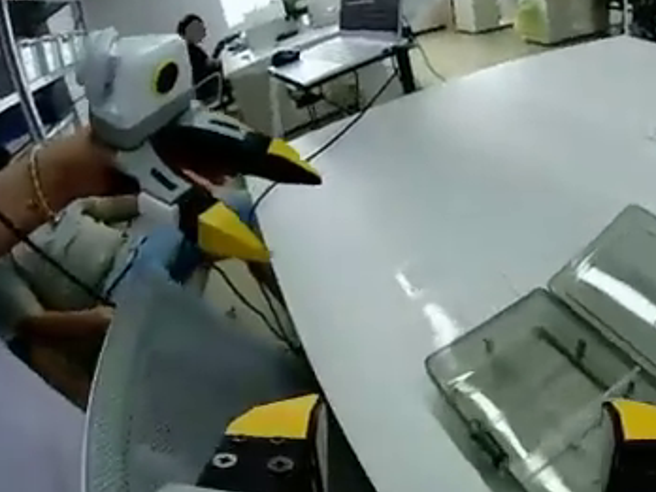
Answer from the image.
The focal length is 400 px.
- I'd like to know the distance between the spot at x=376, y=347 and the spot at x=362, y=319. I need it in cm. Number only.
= 3.9
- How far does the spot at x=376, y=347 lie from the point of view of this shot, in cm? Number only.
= 35.9
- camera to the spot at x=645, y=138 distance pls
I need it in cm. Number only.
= 45.2
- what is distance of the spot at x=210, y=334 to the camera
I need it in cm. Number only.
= 33.4
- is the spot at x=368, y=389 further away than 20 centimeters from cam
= Yes.
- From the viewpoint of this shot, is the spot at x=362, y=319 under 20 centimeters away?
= No.
